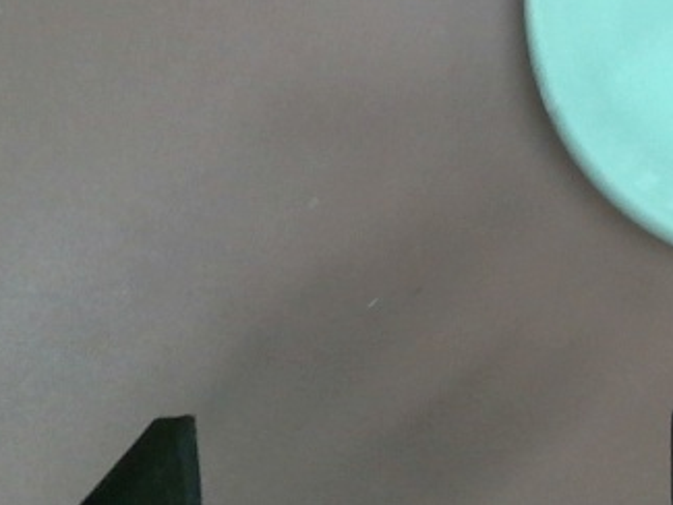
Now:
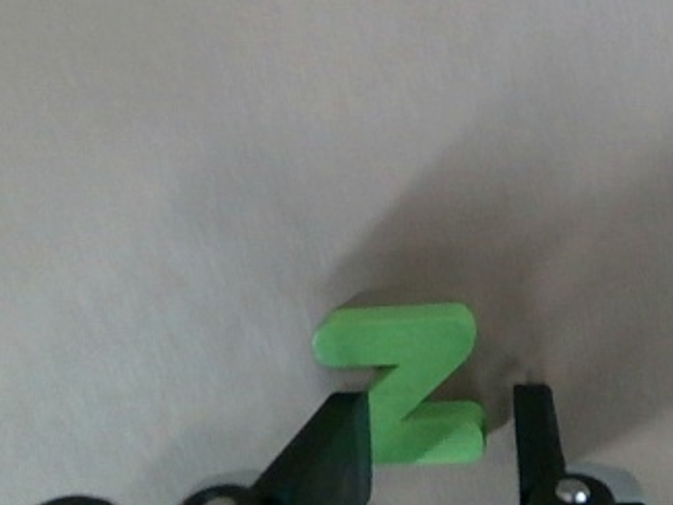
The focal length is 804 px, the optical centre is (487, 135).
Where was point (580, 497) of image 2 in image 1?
on the gripper
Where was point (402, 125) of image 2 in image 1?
[128, 433]
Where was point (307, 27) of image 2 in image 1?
[79, 387]
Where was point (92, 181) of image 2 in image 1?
out of view
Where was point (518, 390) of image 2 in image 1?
on the gripper
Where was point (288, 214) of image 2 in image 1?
[70, 471]
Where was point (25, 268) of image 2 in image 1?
out of view
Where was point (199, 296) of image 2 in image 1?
out of view
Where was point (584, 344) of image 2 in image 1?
out of view
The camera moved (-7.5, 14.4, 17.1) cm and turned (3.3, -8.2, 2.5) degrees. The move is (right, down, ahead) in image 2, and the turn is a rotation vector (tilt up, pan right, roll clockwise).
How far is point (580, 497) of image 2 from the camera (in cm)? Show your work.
Match in image 1: it moves with the camera, so can't triangulate
Depth by eye ~ 11.4 cm
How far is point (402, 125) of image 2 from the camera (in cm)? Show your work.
Match in image 1: (128, 433)
Lens distortion: small
With the camera's turn undone = (128, 433) rotated by (-3.3, 8.2, -2.5) degrees = (266, 483)
Parallax in y = 483 - 125 = 358 px
Pixels from centre = 483 - 135 = 348 px
Depth = (focal length * move down - pixels from centre * move ahead) / parallax = (804 * 14.4 - 348 * 17.1) / 358 = (11577.6 - 5950.8) / 358 = 5626.8 / 358 = 15.7 cm
